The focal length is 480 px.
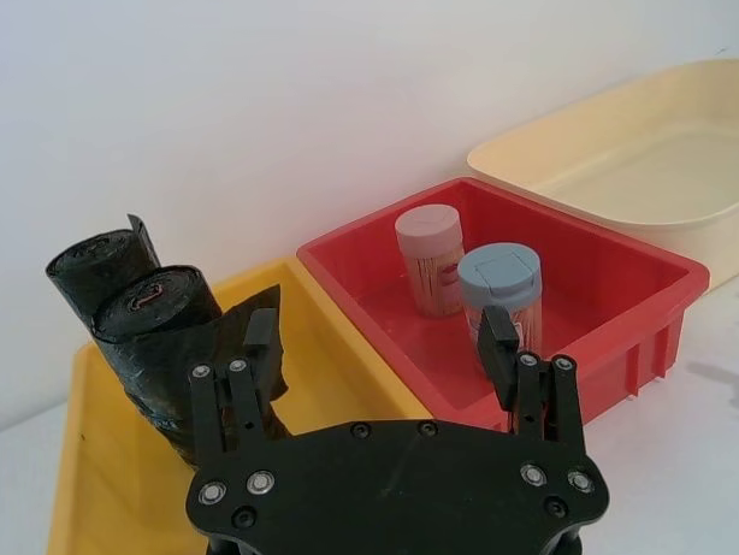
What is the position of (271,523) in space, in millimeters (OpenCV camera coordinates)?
(-20, 50, 96)

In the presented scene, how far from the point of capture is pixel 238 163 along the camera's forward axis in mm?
420

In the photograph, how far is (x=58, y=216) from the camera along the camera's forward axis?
1.230ft

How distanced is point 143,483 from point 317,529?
0.910 ft

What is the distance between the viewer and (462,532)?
0.308 ft

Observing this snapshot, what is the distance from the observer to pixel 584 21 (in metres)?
0.524

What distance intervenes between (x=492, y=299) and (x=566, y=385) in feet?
0.460

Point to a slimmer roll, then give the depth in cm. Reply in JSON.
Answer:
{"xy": [94, 258], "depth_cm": 24.1}

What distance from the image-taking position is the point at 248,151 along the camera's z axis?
1.378 feet

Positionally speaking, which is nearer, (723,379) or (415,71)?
(723,379)

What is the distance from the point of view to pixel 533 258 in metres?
0.288

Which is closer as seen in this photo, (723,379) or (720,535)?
(720,535)

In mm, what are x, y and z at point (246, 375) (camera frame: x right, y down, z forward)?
(-38, 30, 146)

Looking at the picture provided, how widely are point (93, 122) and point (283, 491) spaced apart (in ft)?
1.189

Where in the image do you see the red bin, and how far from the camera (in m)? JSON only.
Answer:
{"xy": [658, 343], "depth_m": 0.279}

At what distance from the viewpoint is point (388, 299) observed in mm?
441

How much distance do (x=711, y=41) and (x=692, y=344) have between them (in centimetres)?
52.7

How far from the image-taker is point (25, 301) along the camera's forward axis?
39.1 centimetres

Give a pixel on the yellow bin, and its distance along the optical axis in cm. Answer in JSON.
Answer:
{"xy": [106, 501], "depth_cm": 27.1}

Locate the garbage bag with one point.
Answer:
(160, 336)

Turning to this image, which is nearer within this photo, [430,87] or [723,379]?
[723,379]
